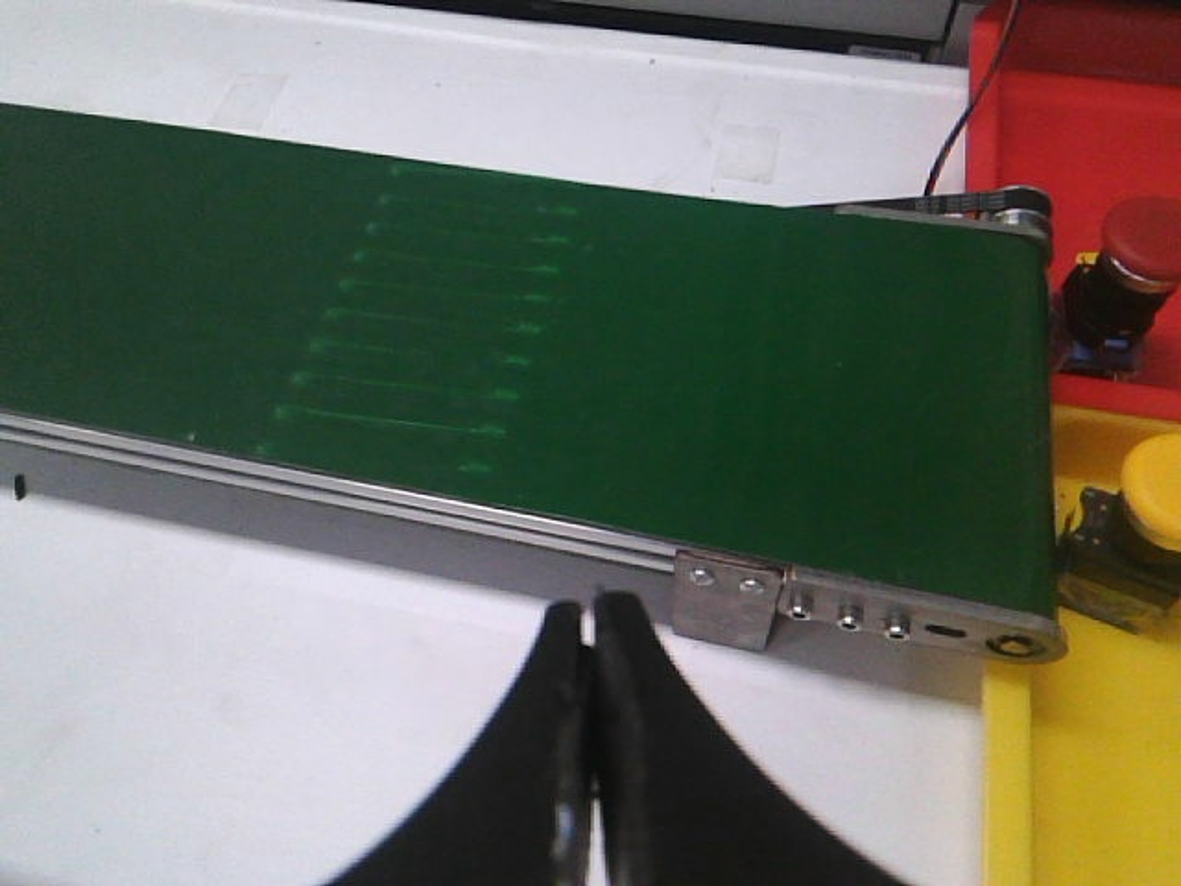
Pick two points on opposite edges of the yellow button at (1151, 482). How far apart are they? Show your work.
Actual span ≈ 3.2 cm
Opposite edges: (1151, 438), (1151, 541)
Apparent span = 541 − 438 = 103 px
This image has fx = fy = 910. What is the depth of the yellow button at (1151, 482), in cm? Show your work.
Distance = focal length × actual span ÷ apparent span = 910 × 3.2 ÷ 103 = 28.3 cm
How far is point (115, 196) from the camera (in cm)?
37.7
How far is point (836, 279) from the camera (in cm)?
32.9
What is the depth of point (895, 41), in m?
0.506
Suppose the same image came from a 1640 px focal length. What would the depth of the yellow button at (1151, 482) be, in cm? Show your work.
Distance = focal length × actual span ÷ apparent span = 1640 × 3.2 ÷ 103 = 51.0 cm
